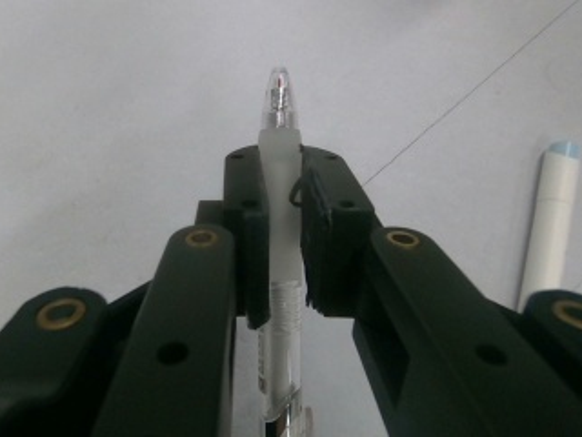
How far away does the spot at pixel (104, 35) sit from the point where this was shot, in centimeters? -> 16.0 centimeters or so.
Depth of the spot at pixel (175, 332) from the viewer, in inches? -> Somewhere near 2.2 inches.
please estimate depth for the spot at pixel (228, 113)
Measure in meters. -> The camera is 0.164 meters from the spot at pixel (228, 113).
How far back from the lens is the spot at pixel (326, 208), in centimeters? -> 8.7 centimeters, roughly.
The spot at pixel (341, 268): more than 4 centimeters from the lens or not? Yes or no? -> yes
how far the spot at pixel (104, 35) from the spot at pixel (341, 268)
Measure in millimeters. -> My estimate is 146 millimeters.
